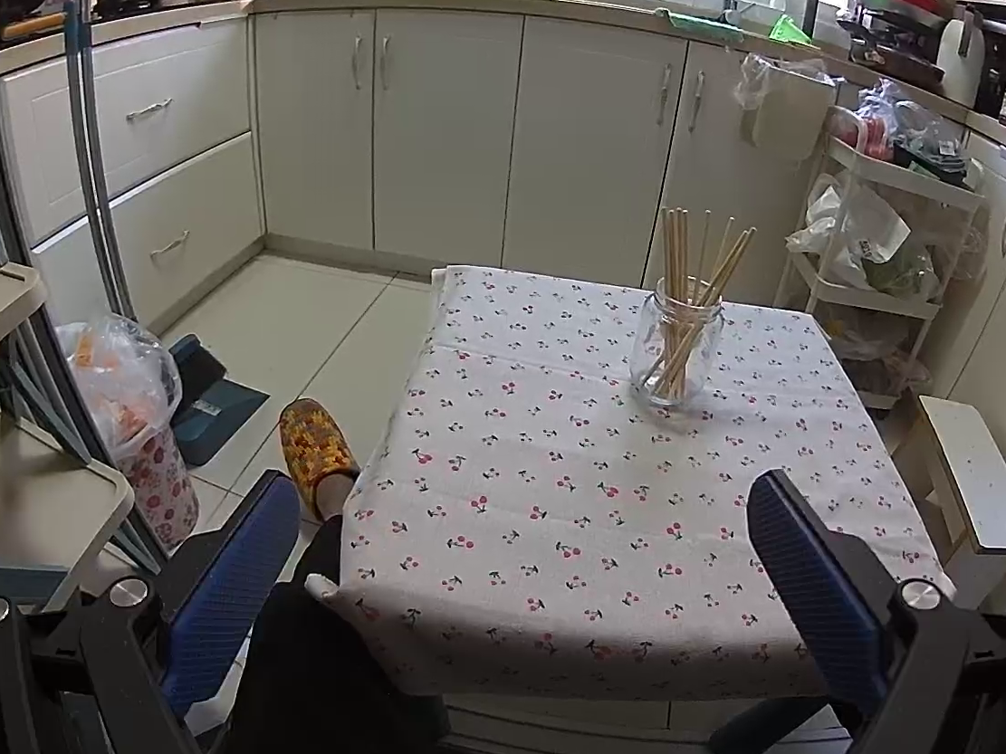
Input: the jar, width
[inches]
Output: 3.3 inches.
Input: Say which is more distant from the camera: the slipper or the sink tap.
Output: The sink tap.
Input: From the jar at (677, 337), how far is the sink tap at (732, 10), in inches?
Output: 51.4 inches.
